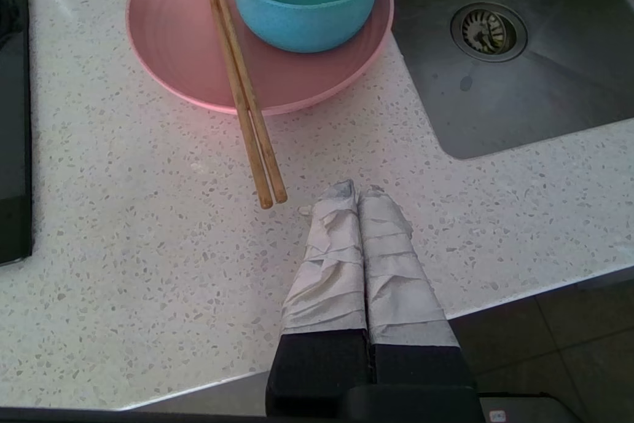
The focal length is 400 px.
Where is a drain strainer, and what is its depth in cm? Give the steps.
Location: (488, 29)
Edge pixels: (451, 32), (526, 32)
Apparent size = 526 - 451 = 75 px
Physical size ≈ 6.1 cm
Distance = focal length × physical size / apparent size = 400 × 6.1 / 75 = 32.5 cm
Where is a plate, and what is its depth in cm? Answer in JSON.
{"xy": [297, 79], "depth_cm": 29.8}
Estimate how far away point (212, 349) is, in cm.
23.8
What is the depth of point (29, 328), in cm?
24.5
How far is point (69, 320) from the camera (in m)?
0.246
